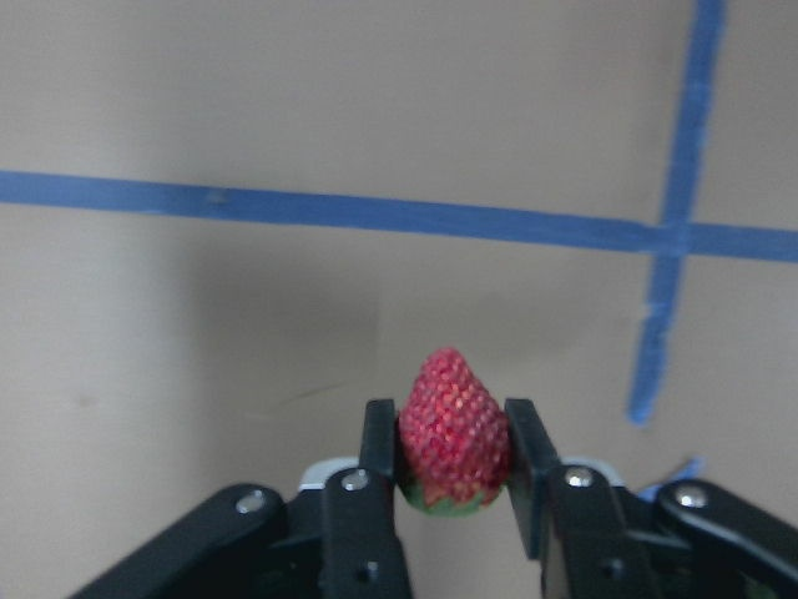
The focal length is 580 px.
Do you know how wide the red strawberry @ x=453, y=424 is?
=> Roughly 2.7 cm
